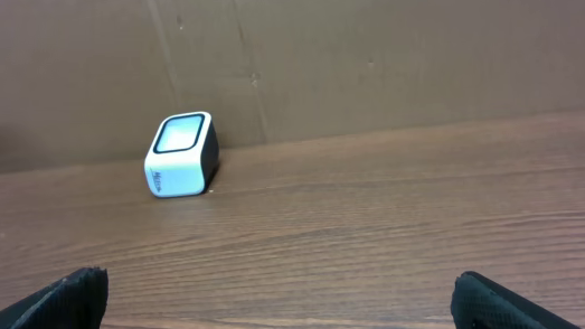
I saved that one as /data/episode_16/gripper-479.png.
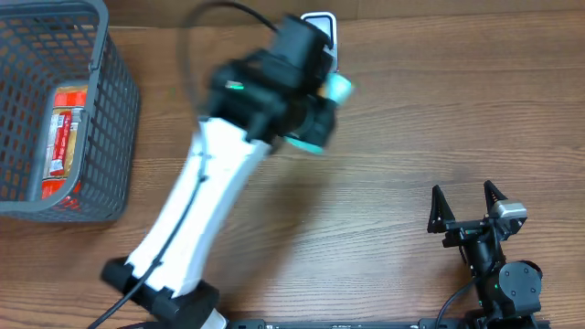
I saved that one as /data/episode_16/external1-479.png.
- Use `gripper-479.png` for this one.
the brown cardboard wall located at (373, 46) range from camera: 55.2 centimeters
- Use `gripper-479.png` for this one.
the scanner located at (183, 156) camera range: 51.3 centimeters
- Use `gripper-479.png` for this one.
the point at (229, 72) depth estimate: 60.4 centimeters
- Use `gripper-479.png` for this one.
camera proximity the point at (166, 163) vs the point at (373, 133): the point at (166, 163)
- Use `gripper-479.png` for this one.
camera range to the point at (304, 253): 37.9 centimeters
